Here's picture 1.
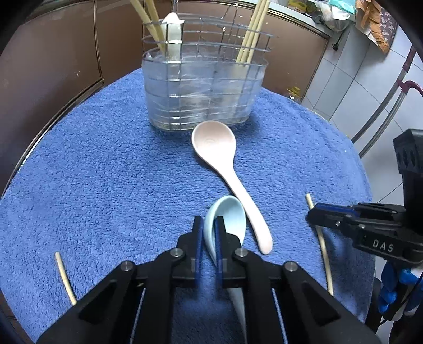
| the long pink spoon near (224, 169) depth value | 16.7 cm |
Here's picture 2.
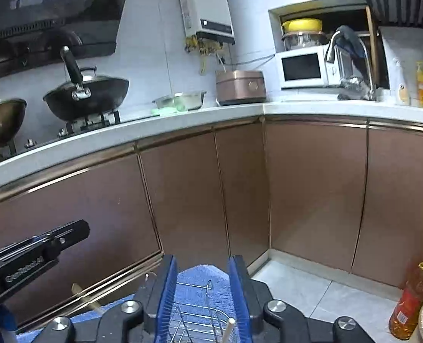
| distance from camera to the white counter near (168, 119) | 65.4 cm |
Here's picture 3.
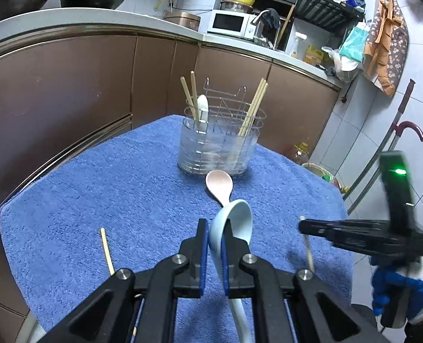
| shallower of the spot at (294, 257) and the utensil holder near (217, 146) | the spot at (294, 257) |
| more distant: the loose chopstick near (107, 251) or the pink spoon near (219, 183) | the pink spoon |
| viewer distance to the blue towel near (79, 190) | 25.0 cm |
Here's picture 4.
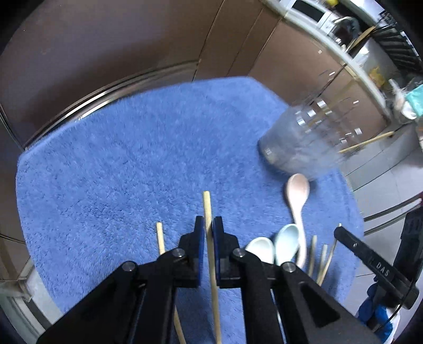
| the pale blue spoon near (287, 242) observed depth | 18.5 cm |
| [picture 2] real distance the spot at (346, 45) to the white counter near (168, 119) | 96.1 cm |
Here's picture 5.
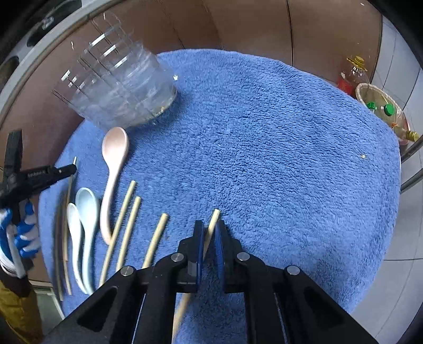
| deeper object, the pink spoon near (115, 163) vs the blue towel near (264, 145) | the pink spoon |
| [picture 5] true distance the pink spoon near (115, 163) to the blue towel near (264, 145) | 18.1 cm |
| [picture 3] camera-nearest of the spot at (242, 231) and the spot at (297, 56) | the spot at (242, 231) |
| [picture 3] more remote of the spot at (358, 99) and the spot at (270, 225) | the spot at (358, 99) |
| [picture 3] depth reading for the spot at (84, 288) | 13.8 cm |
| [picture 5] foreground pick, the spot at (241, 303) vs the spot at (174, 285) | the spot at (174, 285) |
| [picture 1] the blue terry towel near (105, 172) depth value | 15.4 cm |
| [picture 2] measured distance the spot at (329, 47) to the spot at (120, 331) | 124.7 cm |
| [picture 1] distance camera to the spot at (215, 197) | 15.8 cm |
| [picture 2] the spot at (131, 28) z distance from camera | 109.6 cm |
